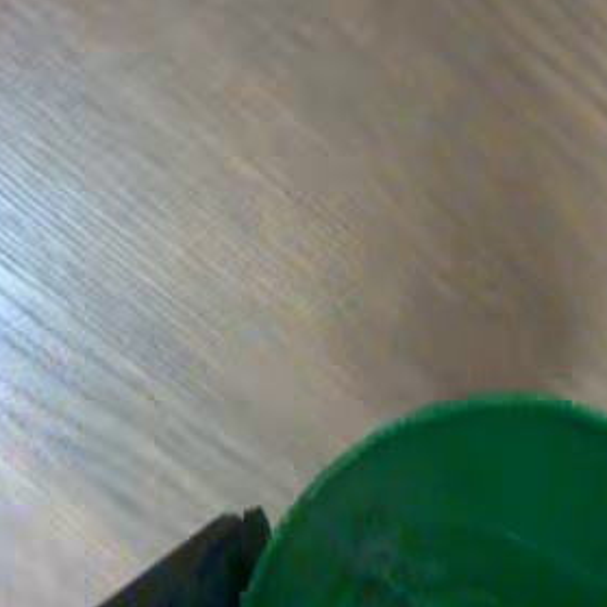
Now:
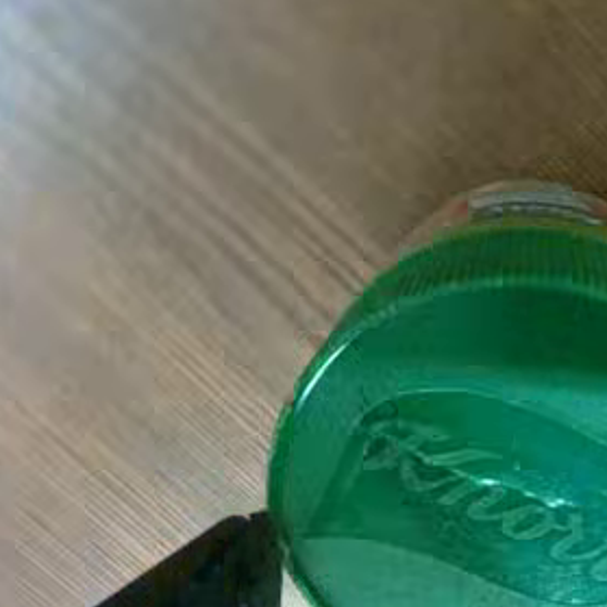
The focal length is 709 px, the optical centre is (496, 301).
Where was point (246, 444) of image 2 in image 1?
out of view
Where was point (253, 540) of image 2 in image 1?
on the gripper
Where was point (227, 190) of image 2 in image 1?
hidden
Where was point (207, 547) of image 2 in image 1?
on the gripper
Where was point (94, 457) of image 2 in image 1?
out of view
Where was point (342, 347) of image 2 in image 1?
moved
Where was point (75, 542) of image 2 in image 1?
out of view
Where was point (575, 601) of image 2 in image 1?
out of view
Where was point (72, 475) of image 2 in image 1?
out of view
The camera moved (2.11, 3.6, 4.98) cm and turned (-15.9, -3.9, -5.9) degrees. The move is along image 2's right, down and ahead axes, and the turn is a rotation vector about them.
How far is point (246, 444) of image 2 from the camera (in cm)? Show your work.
Match in image 1: out of view, so can't triangulate
Depth by eye ≈ 18.5 cm
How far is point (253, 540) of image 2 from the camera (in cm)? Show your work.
Match in image 1: it moves with the camera, so can't triangulate
Depth by eye ≈ 9.1 cm
